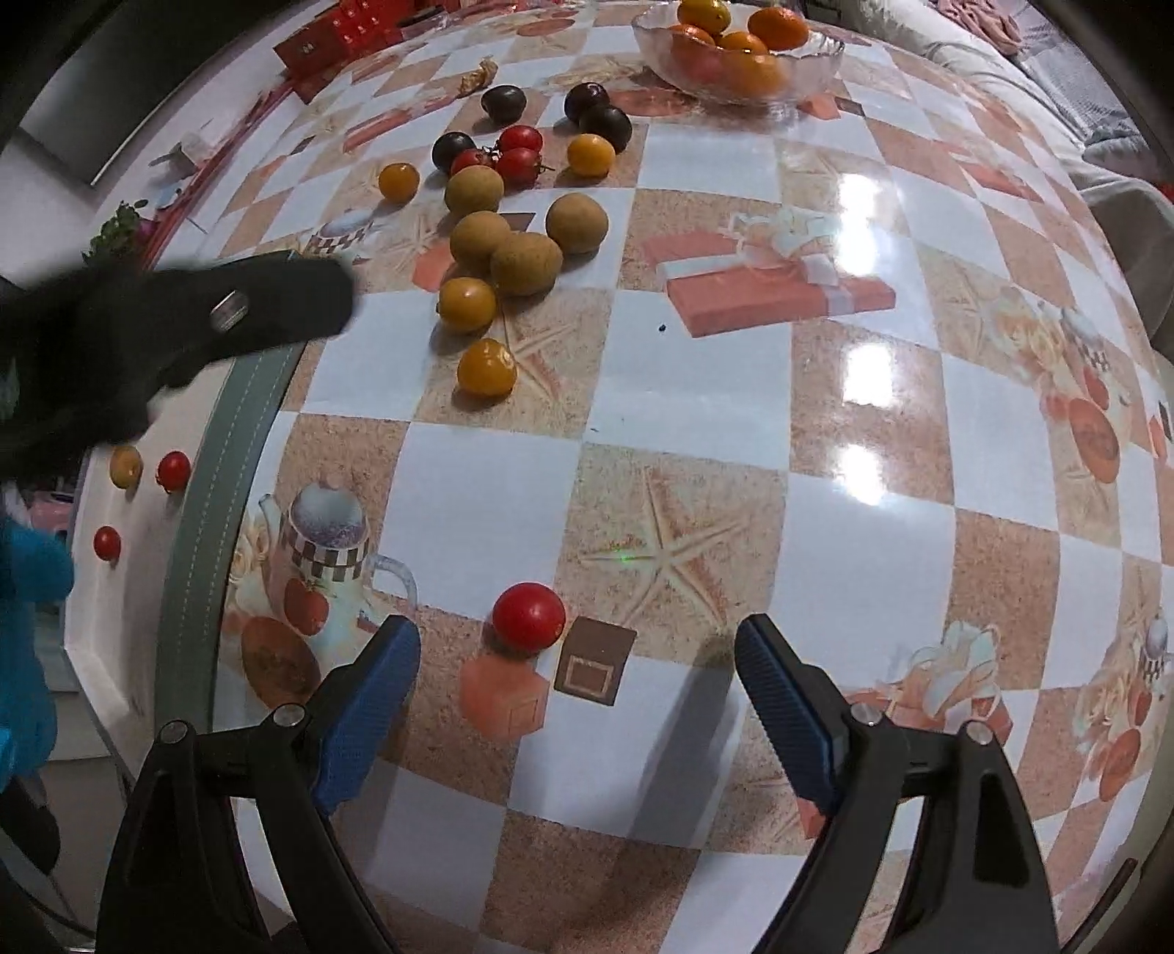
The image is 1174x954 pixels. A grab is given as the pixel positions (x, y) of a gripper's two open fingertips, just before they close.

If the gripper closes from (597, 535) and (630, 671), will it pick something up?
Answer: No

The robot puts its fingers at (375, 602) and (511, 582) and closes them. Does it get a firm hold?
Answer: No

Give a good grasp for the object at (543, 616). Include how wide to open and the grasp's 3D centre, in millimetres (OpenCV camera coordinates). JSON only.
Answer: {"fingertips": [[524, 550], [547, 684]], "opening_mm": 42, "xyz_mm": [-12, 35, 134]}

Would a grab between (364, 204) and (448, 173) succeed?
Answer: No

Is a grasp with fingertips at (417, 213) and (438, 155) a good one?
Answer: No

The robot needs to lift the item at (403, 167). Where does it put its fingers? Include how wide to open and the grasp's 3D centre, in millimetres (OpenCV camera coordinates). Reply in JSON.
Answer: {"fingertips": [[392, 221], [415, 162]], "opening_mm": 56, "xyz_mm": [-95, -171, 192]}

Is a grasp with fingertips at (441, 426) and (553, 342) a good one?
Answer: Yes

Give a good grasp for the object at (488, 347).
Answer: [[444, 412], [538, 341]]

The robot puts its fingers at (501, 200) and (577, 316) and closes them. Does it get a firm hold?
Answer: No

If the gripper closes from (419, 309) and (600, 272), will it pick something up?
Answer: Yes

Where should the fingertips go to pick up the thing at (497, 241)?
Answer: [[425, 313], [619, 219]]

